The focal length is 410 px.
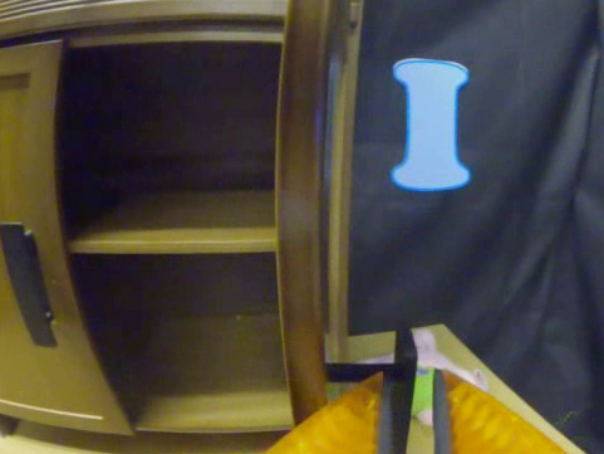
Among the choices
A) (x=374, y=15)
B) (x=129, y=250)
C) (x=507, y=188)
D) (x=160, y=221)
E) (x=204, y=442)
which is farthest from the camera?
(x=507, y=188)

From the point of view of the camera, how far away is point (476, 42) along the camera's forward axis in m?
0.742

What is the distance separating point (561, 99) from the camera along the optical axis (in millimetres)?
766

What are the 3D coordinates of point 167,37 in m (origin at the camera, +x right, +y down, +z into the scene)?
(-0.136, -0.191, 0.318)

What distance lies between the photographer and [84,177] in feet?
2.004

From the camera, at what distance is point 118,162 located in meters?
0.616

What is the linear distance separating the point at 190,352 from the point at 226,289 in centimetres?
16.7

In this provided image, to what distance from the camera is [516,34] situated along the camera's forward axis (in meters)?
0.733

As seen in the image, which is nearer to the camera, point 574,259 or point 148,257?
point 148,257

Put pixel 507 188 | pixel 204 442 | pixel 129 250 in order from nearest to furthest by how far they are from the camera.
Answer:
pixel 129 250, pixel 204 442, pixel 507 188

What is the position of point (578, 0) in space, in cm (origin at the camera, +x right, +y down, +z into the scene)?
(66.3, -67.1, 68.0)

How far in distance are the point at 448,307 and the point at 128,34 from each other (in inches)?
36.39

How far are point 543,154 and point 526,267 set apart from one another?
33.8cm

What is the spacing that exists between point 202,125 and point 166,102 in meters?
0.077

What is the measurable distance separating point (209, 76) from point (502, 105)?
2.094 ft

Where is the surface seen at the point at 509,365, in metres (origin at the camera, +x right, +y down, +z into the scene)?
(0.592, 0.485, 1.010)

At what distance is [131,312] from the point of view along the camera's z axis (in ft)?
2.483

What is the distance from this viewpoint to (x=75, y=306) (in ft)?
1.148

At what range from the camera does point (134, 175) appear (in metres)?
0.624

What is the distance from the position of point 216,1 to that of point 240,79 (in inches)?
11.81

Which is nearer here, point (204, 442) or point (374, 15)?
point (204, 442)

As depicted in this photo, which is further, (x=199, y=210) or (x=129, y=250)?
(x=199, y=210)

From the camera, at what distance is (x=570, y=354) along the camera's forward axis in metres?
0.903
